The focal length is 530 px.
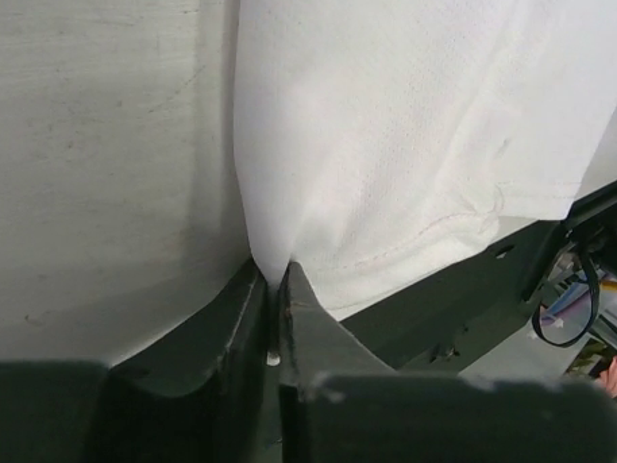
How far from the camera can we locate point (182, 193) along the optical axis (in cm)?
11.5

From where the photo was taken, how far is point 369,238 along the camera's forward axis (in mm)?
172

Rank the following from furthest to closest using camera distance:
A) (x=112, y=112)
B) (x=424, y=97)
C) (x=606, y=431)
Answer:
(x=424, y=97)
(x=112, y=112)
(x=606, y=431)

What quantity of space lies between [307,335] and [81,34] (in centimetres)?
6.1

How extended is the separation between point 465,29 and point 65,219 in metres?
0.113

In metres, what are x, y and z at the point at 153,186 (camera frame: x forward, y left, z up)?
(0.109, 0.032, 0.009)

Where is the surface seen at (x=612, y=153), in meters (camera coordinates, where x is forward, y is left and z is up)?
(0.307, -0.174, 0.045)

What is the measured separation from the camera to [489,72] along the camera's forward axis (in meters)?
0.168

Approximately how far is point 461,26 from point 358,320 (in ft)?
0.389

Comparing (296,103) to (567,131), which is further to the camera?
(567,131)

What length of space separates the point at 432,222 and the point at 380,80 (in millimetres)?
75

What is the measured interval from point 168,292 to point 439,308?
173 mm

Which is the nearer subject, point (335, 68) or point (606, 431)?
point (606, 431)

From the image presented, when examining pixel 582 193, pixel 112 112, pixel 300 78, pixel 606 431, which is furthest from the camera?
pixel 582 193

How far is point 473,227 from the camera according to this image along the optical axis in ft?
0.730

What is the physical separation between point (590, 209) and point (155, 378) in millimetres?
334

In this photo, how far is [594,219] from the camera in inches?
13.74

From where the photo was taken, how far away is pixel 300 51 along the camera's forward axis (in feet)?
0.364

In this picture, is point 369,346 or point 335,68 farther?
point 369,346

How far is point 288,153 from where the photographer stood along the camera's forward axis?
0.124 meters

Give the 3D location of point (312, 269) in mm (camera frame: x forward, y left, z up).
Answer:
(160, -1, -11)

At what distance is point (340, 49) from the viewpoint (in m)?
0.120

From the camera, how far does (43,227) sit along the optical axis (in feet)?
0.321
